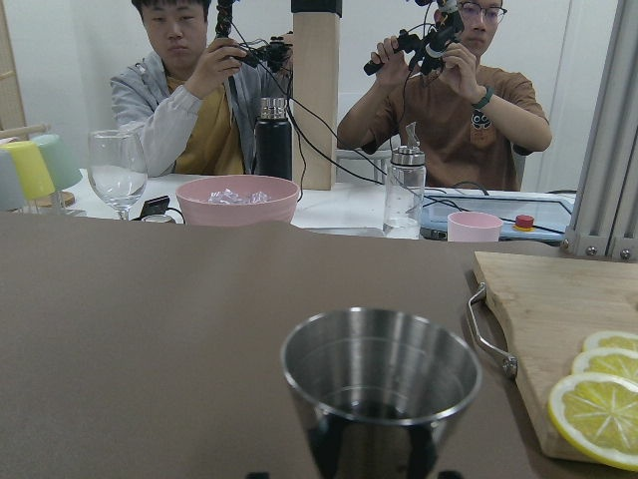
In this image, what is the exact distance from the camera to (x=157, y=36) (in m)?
1.199

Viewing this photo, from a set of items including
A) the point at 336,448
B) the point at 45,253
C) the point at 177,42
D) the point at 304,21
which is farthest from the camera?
the point at 177,42

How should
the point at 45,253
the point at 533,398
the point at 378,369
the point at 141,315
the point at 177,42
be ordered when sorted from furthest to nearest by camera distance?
the point at 177,42
the point at 45,253
the point at 141,315
the point at 533,398
the point at 378,369

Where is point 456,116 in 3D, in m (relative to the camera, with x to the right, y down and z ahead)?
(0.403, -0.372, 1.370)

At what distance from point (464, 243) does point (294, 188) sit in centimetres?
35.0

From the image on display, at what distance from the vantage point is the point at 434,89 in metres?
1.362

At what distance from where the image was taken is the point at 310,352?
0.418 feet

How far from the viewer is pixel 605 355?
27.0 centimetres

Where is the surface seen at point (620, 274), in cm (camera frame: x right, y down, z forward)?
(26.0, 2.8, 40.0)

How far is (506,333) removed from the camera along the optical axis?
324 millimetres

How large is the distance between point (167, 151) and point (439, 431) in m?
1.233

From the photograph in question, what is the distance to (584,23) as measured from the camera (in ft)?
6.824

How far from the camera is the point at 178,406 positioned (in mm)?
263

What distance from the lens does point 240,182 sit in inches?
32.78

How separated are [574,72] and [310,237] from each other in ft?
7.119

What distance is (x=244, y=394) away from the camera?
273 mm

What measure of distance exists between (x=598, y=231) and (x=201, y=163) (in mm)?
1208

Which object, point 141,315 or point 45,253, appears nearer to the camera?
point 141,315

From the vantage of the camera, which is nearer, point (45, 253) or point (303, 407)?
point (303, 407)

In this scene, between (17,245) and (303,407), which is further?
(17,245)

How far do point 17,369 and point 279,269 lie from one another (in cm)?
21.8

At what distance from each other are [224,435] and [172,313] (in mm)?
141

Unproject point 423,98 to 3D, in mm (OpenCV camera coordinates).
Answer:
(308, -428, 1381)
